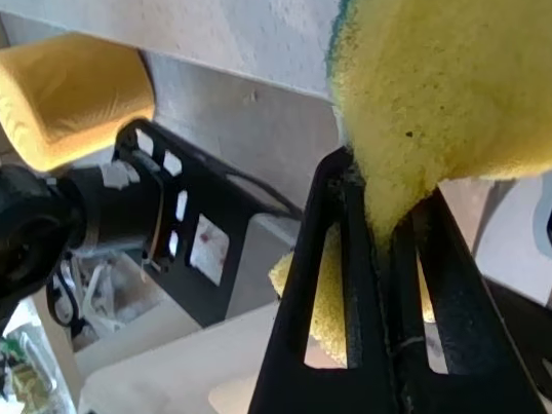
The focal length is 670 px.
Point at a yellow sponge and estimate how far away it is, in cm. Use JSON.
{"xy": [67, 81], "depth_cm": 222.6}
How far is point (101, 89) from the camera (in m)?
2.30
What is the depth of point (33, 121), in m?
2.15
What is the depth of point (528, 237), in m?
1.14
